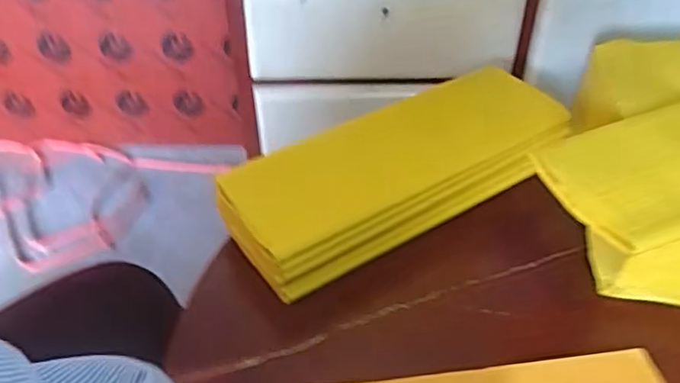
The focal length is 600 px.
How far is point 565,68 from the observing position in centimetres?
77.0

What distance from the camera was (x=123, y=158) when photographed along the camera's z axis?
1.518 m

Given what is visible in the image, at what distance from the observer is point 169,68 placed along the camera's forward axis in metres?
1.375

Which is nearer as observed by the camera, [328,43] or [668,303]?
[668,303]

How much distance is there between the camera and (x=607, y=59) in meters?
0.626

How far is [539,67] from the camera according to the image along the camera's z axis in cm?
77.4

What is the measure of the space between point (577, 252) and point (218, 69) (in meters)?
1.019

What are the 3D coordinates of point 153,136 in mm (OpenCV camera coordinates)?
(-466, -136, 1498)

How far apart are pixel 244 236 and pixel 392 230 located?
133 mm

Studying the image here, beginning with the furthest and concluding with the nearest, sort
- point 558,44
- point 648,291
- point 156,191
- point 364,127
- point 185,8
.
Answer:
point 156,191 → point 185,8 → point 558,44 → point 364,127 → point 648,291

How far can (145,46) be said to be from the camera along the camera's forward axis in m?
1.339

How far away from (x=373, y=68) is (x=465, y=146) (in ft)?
0.841

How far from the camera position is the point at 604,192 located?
439mm

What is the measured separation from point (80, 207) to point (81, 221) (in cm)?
6.3

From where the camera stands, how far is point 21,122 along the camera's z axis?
1.474 metres

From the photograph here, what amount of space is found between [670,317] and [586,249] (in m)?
0.087

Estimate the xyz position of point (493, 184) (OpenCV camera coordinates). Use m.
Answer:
(0.152, -0.007, 0.594)

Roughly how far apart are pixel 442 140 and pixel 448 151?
1.1cm

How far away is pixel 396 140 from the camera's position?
56.3cm

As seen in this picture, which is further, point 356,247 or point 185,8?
point 185,8

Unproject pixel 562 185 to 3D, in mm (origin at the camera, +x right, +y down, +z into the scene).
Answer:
(168, -5, 452)

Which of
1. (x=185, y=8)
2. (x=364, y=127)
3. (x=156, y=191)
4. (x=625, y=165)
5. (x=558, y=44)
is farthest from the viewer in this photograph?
(x=156, y=191)

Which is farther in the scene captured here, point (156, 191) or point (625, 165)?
point (156, 191)
